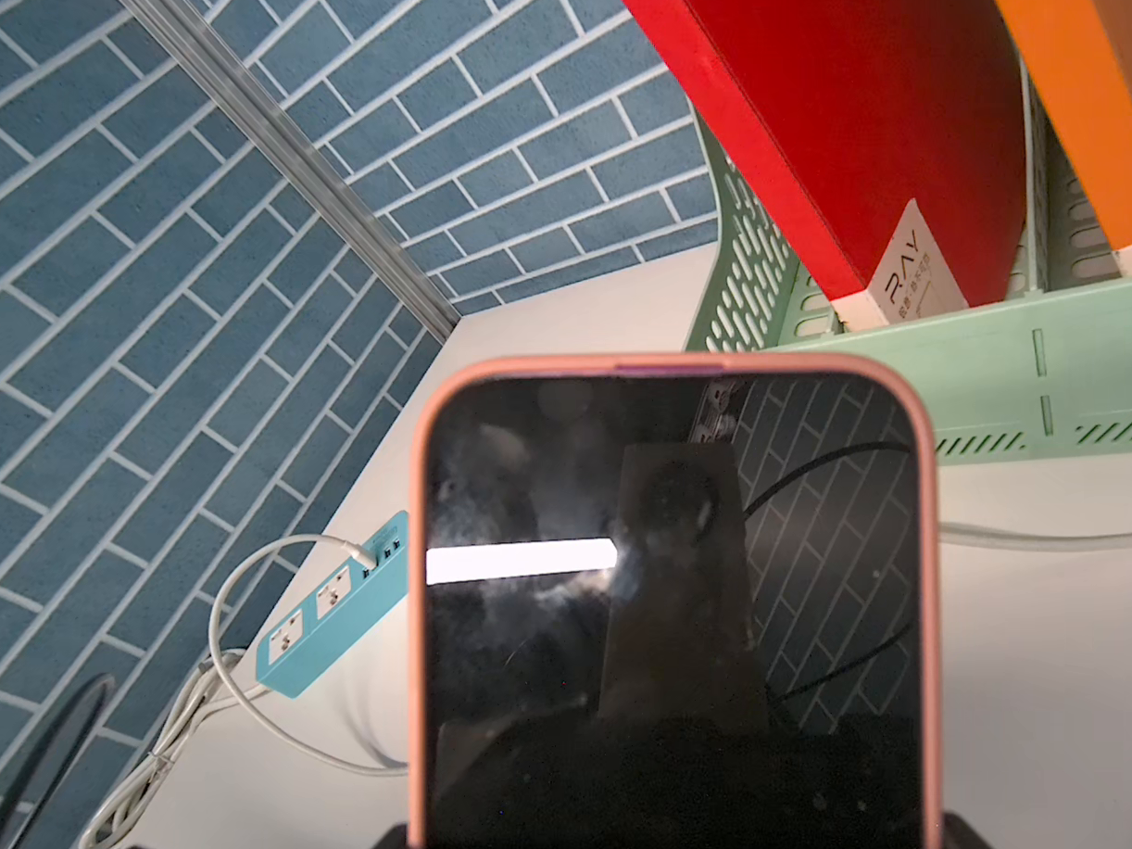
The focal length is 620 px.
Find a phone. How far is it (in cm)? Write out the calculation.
Position in the image: (677, 556)
Endpoints: (411, 688), (938, 688)
Apparent size = 938 − 411 = 527 px
Actual size ≈ 6.8 cm
Depth = focal length × actual size ÷ apparent size = 620 × 6.8 ÷ 527 = 8.0 cm
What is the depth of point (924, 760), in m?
0.080
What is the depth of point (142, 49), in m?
0.578
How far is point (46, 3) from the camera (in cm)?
52.7
